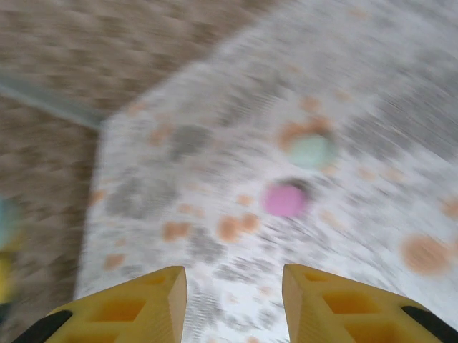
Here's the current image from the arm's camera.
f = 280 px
Prompt: Were the photo reflected across its vertical midline, where would the mint case seen at (313, 150) end up, right or left?
Response: left

Prompt: Which image direction, left or right, takes a centred tool away from the mint case seen at (313, 150)?
Response: left

